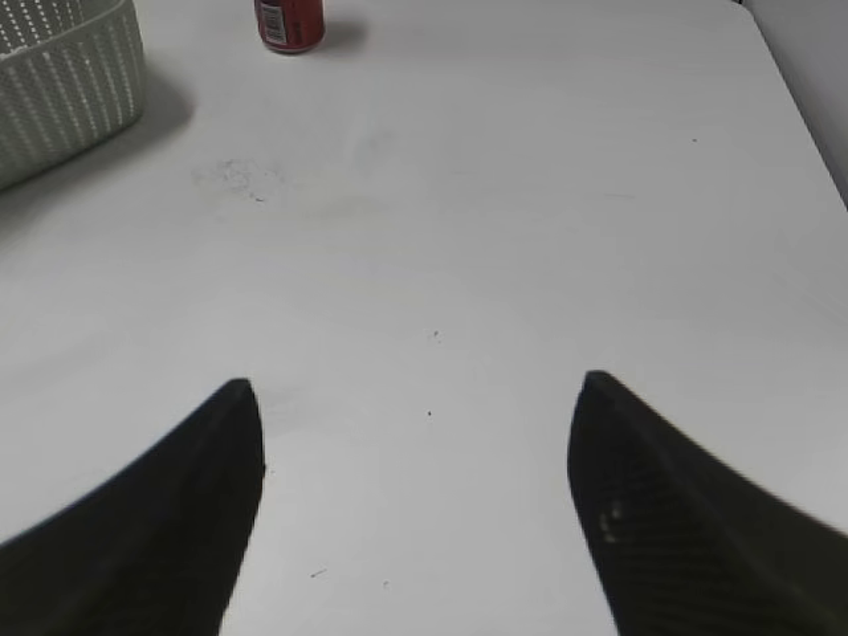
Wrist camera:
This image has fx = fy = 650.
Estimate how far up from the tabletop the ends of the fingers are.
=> roughly 209 mm
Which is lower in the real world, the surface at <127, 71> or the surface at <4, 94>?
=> the surface at <127, 71>
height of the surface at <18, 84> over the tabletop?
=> roughly 74 mm
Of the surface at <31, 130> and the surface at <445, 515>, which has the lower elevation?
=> the surface at <445, 515>
